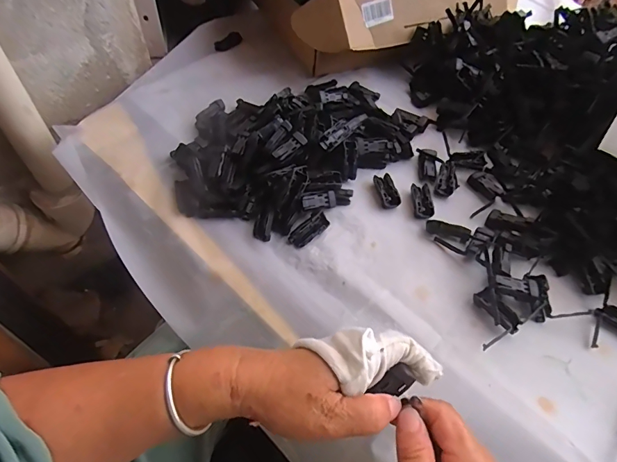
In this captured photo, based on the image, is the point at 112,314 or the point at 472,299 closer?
the point at 472,299

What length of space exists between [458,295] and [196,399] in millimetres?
274

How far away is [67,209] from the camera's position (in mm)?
627

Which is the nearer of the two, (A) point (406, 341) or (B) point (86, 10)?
(A) point (406, 341)

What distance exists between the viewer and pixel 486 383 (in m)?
0.358

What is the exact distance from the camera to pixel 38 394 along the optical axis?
268 millimetres

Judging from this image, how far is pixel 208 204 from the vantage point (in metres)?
0.442

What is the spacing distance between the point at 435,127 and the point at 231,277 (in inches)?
13.71

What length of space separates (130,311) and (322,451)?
2.124ft

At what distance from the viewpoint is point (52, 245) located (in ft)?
2.162

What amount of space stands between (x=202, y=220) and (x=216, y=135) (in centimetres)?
12.1

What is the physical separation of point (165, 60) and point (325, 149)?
0.313 meters

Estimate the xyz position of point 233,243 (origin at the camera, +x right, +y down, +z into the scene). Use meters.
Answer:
(-0.081, 0.014, 0.429)

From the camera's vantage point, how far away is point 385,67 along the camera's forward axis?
613 mm

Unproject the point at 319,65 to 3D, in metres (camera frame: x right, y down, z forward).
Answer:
(0.016, -0.243, 0.584)

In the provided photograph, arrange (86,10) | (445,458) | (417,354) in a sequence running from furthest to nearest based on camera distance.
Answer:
1. (86,10)
2. (417,354)
3. (445,458)

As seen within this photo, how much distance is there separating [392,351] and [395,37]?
47.4 cm

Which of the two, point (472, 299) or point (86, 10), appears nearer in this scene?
point (472, 299)

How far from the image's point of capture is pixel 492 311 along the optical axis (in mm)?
383

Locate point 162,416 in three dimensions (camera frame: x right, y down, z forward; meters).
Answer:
(-0.098, 0.125, 0.267)

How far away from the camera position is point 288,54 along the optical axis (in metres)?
0.637

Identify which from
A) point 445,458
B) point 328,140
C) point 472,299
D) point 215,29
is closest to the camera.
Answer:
point 445,458

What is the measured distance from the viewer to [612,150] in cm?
37.7
